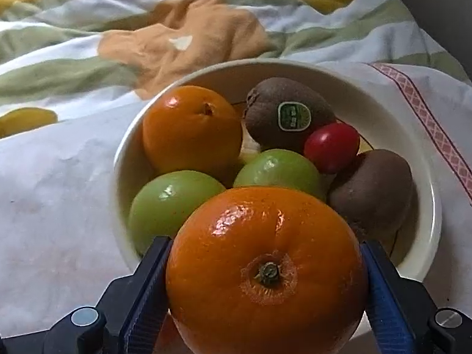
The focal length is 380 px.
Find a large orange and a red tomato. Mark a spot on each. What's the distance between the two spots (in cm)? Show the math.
Large orange: at (264, 276), depth ≈ 8.2 cm
Red tomato: at (332, 146), depth ≈ 21.5 cm
Difference across the image ≈ 4.8 cm
Depth difference = 21.5 - 8.2 = 13.3 cm
Total distance = √(difference across the image² + depth difference²) = √(4.8² + 13.3²) = 14.1 cm
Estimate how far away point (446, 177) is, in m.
0.27
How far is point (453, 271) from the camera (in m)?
0.22
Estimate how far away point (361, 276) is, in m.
0.09
